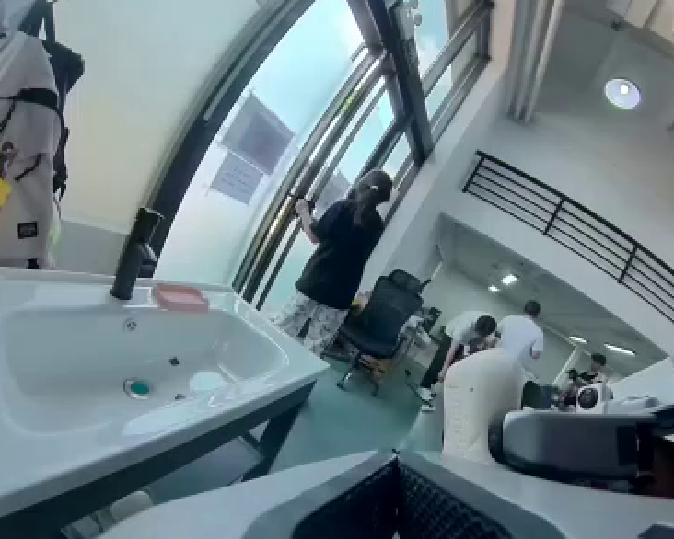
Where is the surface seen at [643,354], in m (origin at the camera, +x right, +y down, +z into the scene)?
(5.279, 1.282, 2.890)

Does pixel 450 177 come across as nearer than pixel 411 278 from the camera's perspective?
No

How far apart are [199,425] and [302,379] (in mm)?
271

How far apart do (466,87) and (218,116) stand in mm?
3559

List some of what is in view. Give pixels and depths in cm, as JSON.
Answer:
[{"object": "soap dish", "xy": [181, 297], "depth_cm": 61.6}]

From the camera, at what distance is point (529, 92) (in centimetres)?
352.1

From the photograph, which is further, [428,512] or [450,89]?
[450,89]

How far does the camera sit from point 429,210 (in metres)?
3.68

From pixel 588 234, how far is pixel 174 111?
508.8 cm

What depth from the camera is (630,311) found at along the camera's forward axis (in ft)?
9.30

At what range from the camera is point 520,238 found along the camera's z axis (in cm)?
374.0

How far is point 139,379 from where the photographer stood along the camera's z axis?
0.48 m

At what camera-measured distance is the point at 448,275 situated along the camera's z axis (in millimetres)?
4855

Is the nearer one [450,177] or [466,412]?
[466,412]

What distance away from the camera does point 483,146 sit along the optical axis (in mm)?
4133

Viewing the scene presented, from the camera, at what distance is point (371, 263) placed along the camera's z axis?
347.9 cm

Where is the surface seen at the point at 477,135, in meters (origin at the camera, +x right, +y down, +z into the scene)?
(2.015, -2.104, 3.719)

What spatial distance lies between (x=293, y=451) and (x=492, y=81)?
475.9 cm
